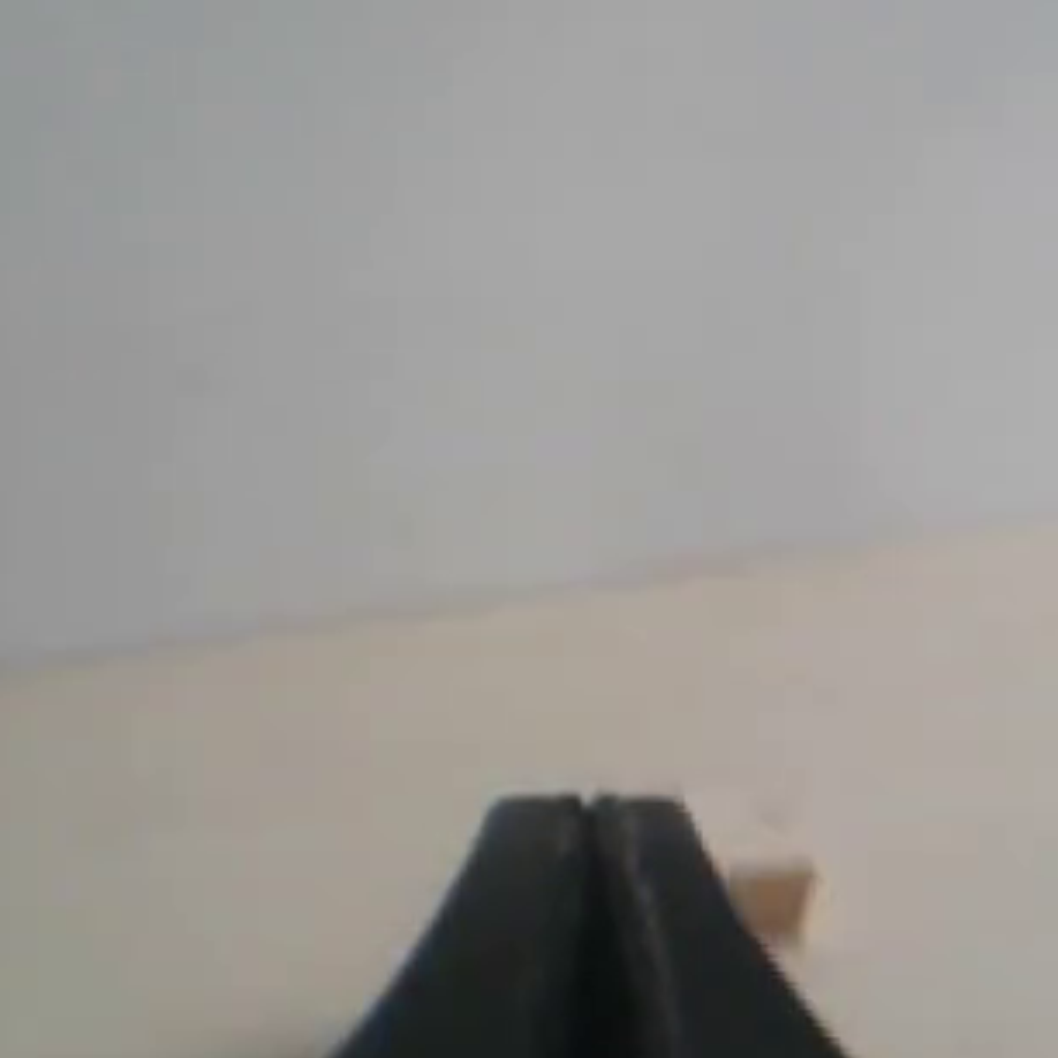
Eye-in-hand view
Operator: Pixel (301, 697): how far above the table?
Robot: 0.0 centimeters.
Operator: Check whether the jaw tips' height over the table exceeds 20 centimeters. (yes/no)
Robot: Yes.
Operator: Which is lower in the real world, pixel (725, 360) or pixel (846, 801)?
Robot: Pixel (846, 801).
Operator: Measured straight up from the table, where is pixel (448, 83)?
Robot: 22.6 centimeters.
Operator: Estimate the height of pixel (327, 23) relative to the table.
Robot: 24.9 centimeters.
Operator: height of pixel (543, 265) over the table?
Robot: 15.2 centimeters.
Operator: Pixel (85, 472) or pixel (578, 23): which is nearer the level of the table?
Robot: Pixel (85, 472).
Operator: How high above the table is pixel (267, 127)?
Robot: 21.4 centimeters.
